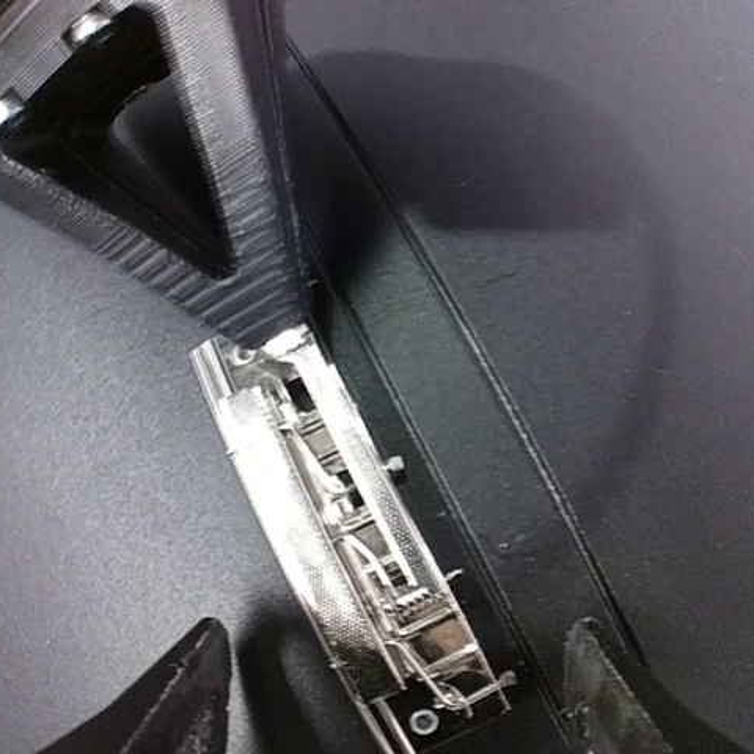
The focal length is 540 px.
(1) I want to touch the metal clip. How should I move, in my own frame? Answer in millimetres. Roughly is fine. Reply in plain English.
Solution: Head 7 millimeters left, 8 millimeters up and 13 millimeters forward.
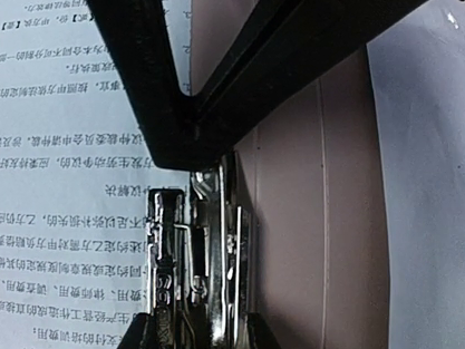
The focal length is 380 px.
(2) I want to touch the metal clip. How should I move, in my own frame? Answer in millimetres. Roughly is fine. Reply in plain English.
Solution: Head 0 millimeters right, 6 millimeters up and 7 millimeters forward.
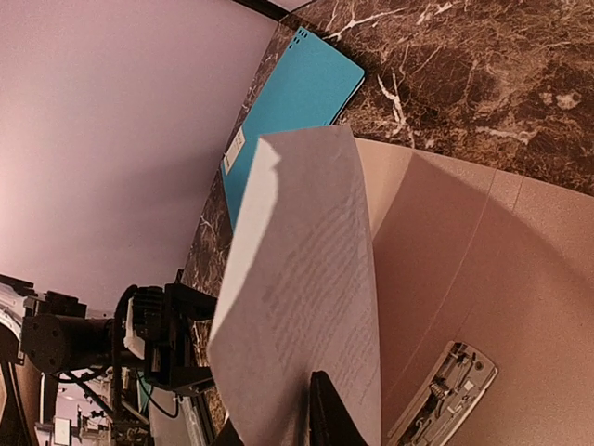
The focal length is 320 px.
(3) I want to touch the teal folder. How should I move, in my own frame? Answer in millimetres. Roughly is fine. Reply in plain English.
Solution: Head 29 millimeters right, 86 millimeters up and 368 millimeters forward.
